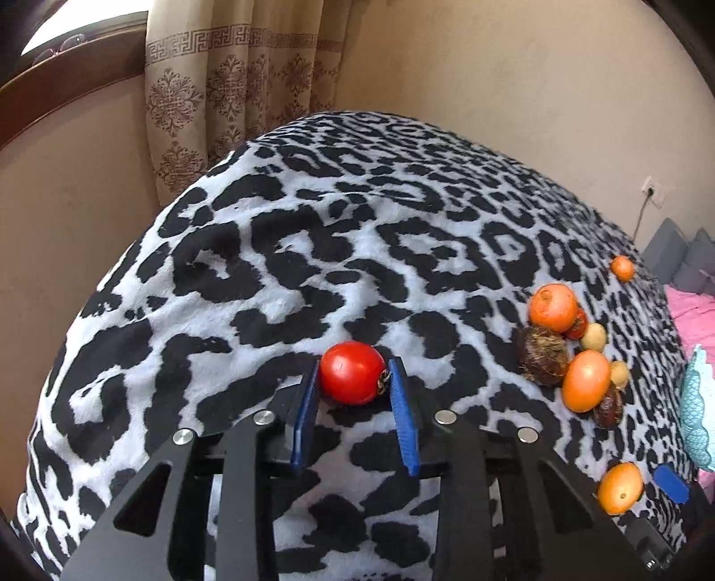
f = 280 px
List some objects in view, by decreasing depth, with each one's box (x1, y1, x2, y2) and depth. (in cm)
1. orange fruit: [529, 283, 579, 333], 15.2 cm
2. brown beetroot: [517, 326, 568, 387], 13.6 cm

